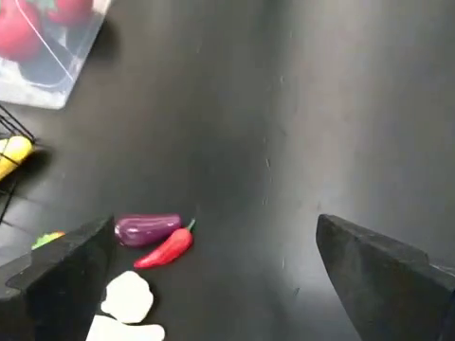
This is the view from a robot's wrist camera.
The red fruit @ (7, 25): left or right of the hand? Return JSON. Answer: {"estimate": "left"}
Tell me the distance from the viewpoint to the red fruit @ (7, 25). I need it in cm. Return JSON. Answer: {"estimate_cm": 24.5}
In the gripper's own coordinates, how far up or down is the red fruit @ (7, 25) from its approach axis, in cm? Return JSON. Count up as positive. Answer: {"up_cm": 8.4}
